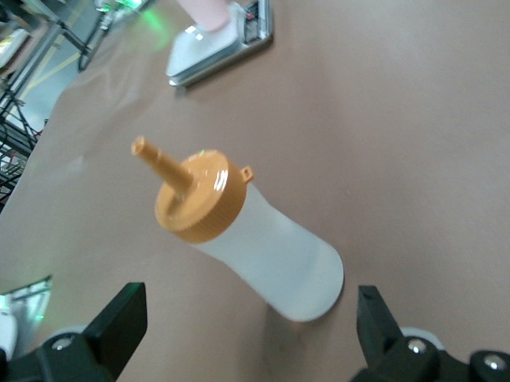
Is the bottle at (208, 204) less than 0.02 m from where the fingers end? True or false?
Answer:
false
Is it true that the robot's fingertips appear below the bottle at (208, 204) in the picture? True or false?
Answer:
true
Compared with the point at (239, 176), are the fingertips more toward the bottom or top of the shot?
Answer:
bottom
